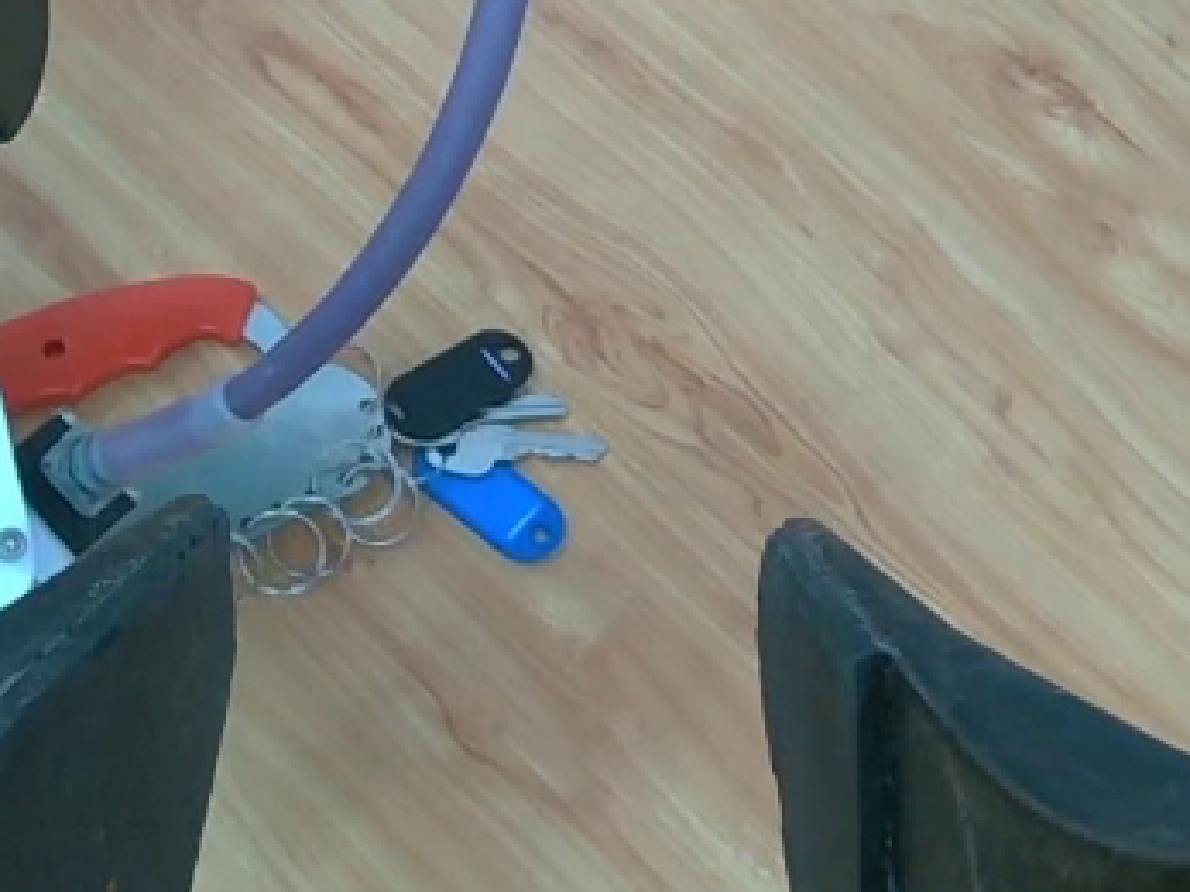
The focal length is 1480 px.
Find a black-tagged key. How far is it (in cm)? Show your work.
Pixel: (471, 382)
Endpoints: (388, 426), (526, 349)
Span in pixels = √((526 - 388)² + (426 - 349)²) = 158 px
Real span ≈ 4.8 cm
Distance from the camera = focal length · real span / span in pixels = 1480 · 4.8 / 158 = 45.0 cm
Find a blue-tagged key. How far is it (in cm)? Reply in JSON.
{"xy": [488, 502], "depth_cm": 41.9}
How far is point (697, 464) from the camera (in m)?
0.440
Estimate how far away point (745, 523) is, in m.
0.435
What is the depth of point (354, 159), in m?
0.462
